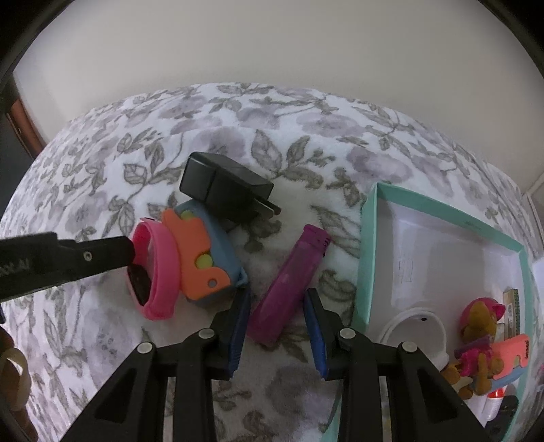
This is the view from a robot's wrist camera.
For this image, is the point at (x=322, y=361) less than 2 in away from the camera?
Nope
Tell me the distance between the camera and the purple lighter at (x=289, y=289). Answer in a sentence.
The depth of the purple lighter at (x=289, y=289) is 4.7 in.
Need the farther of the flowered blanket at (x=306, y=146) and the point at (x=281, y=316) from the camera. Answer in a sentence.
Checking the flowered blanket at (x=306, y=146) against the point at (x=281, y=316), the farther from the camera turns out to be the flowered blanket at (x=306, y=146).
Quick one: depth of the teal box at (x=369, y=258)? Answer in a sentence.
The teal box at (x=369, y=258) has a depth from the camera of 4.4 in.
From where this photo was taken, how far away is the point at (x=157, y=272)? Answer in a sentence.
The point at (x=157, y=272) appears at a camera distance of 3.8 in.
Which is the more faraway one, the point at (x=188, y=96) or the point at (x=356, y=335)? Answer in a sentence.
Between the point at (x=188, y=96) and the point at (x=356, y=335), the one lying at greater depth is the point at (x=188, y=96).
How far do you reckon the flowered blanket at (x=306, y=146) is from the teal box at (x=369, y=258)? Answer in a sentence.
Measured in 3D, the distance from the flowered blanket at (x=306, y=146) to the teal box at (x=369, y=258) is 4.9 in.
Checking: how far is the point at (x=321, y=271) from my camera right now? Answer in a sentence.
The camera's distance to the point at (x=321, y=271) comes out to 5.3 in.
